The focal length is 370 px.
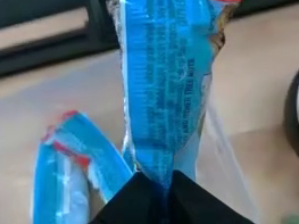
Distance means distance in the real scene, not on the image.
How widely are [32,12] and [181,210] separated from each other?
733 mm

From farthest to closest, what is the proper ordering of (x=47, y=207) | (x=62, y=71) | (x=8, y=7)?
1. (x=8, y=7)
2. (x=62, y=71)
3. (x=47, y=207)

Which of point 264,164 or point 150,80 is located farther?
point 264,164

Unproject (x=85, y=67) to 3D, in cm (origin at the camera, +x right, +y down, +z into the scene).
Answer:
(-5.5, -3.8, 31.5)

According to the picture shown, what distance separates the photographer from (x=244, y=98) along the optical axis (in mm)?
310

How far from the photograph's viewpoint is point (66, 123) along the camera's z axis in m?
0.26

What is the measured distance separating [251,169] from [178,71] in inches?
8.59

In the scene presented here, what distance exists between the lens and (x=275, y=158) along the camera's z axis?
0.976 ft

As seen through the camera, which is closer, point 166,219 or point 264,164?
point 166,219

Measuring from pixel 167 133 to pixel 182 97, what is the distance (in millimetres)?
10

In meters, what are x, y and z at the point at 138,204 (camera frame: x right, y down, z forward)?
(-0.003, 0.020, 0.081)

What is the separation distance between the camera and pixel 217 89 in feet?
1.03

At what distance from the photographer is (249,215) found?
0.29m

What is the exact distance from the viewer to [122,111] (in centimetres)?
31.1

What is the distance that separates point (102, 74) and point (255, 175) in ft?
0.49

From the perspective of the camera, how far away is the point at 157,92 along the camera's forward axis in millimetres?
99

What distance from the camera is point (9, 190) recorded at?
0.989 ft

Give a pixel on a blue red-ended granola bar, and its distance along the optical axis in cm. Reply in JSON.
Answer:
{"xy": [166, 65], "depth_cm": 9.8}
